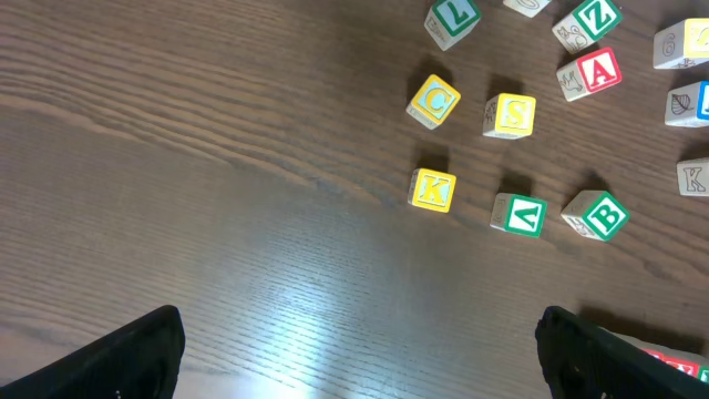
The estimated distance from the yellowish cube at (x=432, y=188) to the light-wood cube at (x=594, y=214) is 13.2cm.
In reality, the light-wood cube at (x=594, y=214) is 4.2cm wide.
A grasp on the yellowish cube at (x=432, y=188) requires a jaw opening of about 3.4cm.
